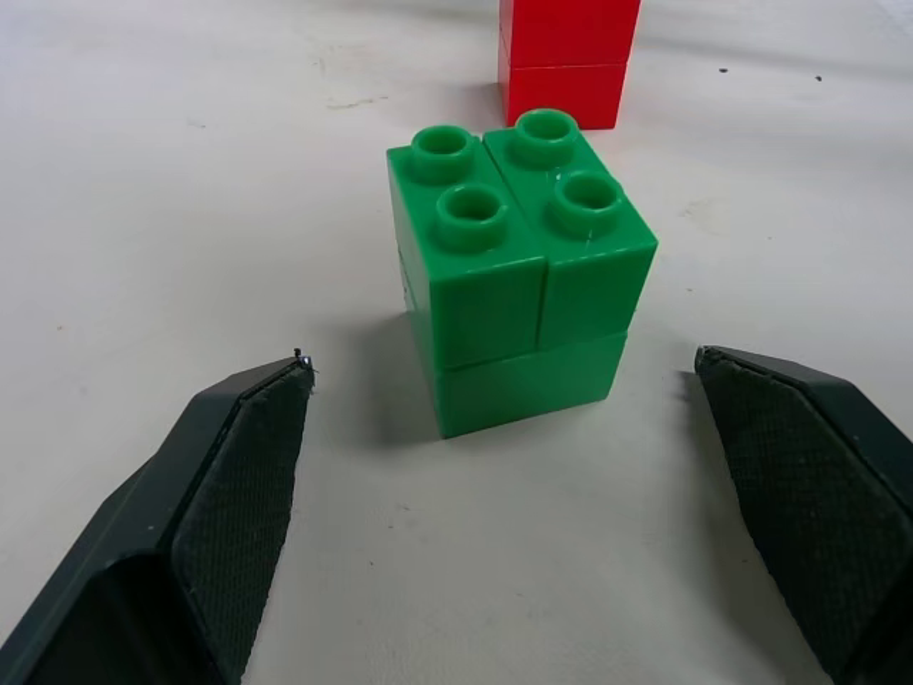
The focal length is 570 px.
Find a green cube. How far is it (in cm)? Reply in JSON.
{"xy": [522, 270], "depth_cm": 7.3}
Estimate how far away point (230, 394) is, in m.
0.079
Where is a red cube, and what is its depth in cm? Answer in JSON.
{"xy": [565, 59], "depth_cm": 13.8}
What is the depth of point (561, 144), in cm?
8.3
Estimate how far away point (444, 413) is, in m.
0.090
